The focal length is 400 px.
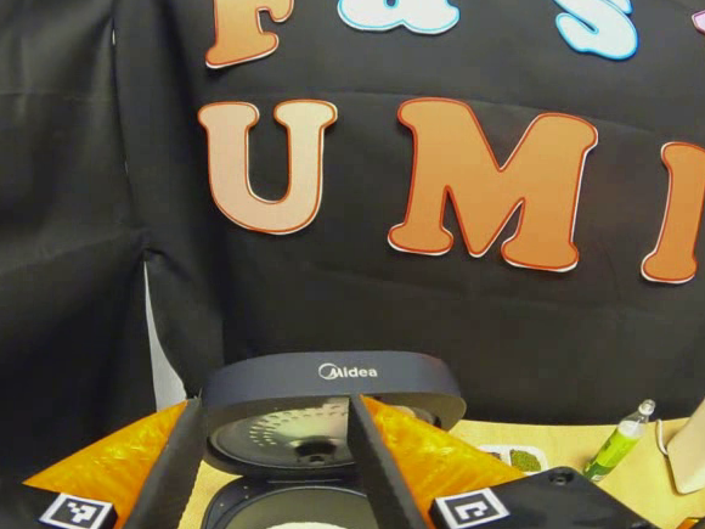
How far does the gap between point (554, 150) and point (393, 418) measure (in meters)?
0.652

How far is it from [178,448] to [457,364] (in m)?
0.754

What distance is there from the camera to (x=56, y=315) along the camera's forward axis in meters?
0.688

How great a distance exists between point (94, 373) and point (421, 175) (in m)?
0.993

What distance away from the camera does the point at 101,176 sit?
82.3cm

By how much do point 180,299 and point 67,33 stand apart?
0.941 meters

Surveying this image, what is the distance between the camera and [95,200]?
804 mm

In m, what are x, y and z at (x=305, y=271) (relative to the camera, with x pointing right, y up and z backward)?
(-0.105, -0.019, -0.870)

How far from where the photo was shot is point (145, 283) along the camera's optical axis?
104.6 cm

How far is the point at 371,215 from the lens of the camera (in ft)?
2.501

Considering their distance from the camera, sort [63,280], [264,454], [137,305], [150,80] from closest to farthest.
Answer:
[264,454] < [63,280] < [150,80] < [137,305]

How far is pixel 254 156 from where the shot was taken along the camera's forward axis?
0.821 metres

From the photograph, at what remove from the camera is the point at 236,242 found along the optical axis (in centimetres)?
93.2

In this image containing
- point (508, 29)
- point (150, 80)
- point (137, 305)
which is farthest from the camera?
point (137, 305)

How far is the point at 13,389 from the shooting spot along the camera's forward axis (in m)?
0.554

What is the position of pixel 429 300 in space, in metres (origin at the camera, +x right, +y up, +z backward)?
(0.158, -0.084, -0.773)

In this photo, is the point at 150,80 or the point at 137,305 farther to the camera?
the point at 137,305

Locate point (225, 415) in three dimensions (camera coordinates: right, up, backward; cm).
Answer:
(-7.8, -11.5, -23.0)

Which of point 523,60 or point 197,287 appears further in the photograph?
point 197,287

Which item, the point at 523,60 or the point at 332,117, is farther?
the point at 332,117

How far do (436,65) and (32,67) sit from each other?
870 mm

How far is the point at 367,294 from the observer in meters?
0.822

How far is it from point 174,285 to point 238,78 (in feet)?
2.291
